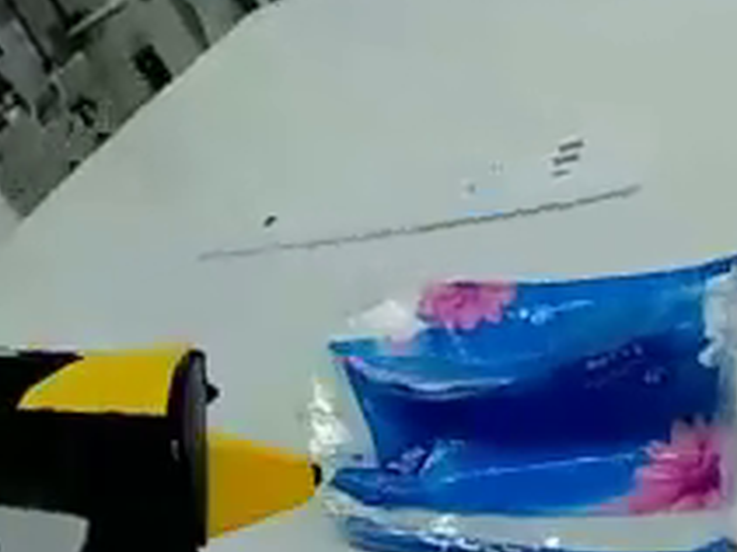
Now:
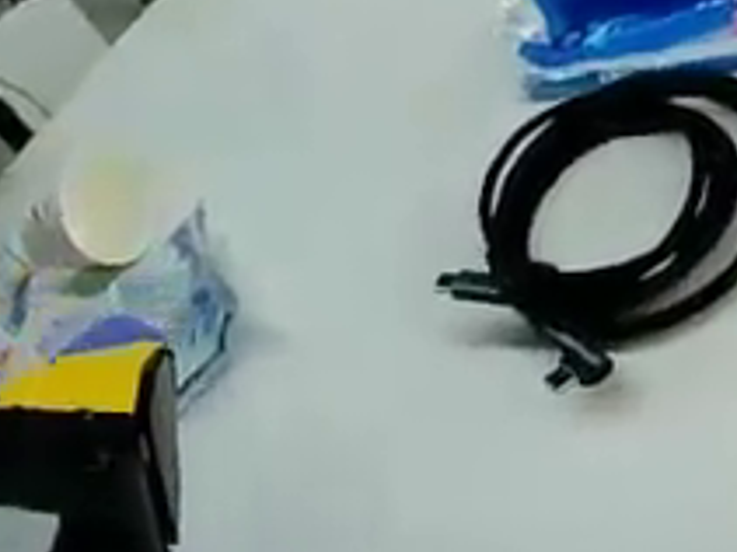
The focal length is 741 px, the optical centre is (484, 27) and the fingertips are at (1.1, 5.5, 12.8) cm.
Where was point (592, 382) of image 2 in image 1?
out of view
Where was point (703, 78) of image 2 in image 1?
out of view
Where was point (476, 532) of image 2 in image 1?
out of view
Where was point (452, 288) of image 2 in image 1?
out of view
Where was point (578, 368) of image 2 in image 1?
out of view
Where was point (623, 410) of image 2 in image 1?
out of view
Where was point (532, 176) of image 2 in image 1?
out of view
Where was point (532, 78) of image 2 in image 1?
[350, 521]
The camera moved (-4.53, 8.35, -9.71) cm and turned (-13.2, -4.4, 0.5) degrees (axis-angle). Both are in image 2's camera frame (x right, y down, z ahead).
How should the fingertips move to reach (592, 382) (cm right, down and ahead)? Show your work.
Match in image 1: out of view, so can't triangulate
Depth ≈ 18.1 cm
Right of the camera ≈ 2.9 cm
Down from the camera ≈ 9.5 cm
Offset = (right, down, depth) - fingertips = (2.9, 9.5, 18.1) - (1.1, 5.5, 12.8) = (1.8, 4.0, 5.3) cm
If I closed now, would that point be between the fingertips? no
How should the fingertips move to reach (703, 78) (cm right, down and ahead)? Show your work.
Match in image 1: out of view, so can't triangulate
Depth ≈ 25.7 cm
Right of the camera ≈ 7.9 cm
Down from the camera ≈ 1.8 cm
Offset = (right, down, depth) - fingertips = (7.9, 1.8, 25.7) - (1.1, 5.5, 12.8) = (6.8, -3.7, 12.9) cm
If I closed now, would that point be between the fingertips? no
